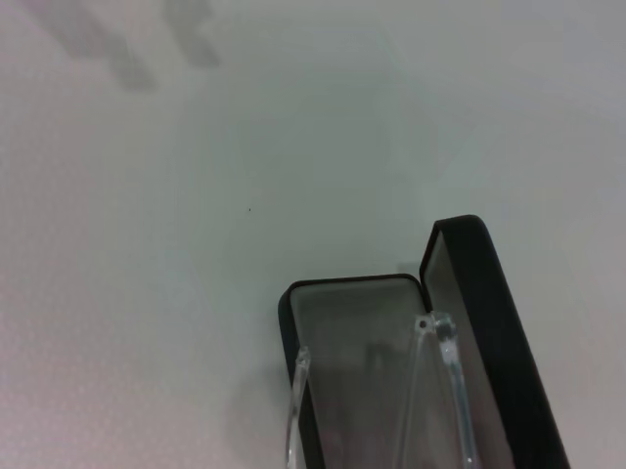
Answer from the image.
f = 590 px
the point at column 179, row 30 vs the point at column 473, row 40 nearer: the point at column 179, row 30
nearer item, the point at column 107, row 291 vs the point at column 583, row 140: the point at column 107, row 291
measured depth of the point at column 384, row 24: 35 cm
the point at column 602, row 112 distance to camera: 39 cm
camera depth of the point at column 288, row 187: 28 cm
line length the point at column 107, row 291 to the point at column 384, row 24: 22 cm
